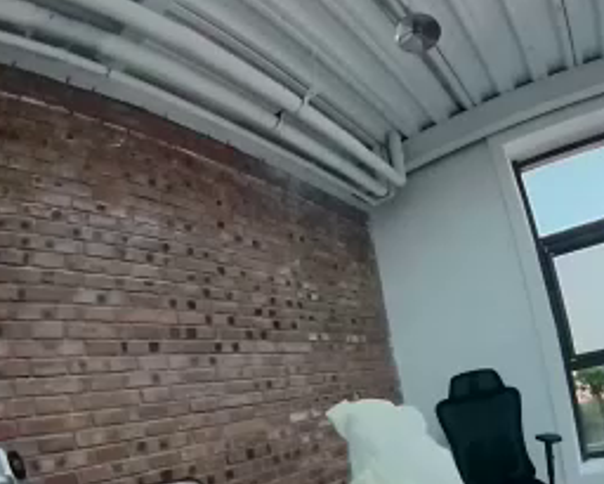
| the spot at x=435, y=149 to the small white wad @ x=397, y=471 dist | 2.70 m |
| depth to the small white wad @ x=397, y=471 | 0.09 m |
| depth to the spot at x=435, y=149 | 2.53 m |
| camera depth of the spot at x=194, y=461 | 1.24 m |
| camera range to the spot at x=388, y=185 | 2.63 m |
| point-to-point distance the spot at x=171, y=315–the spot at x=194, y=461 | 0.58 m |
| depth to the spot at x=503, y=381 | 1.80 m |
| the spot at x=406, y=109 z-depth | 2.52 m |
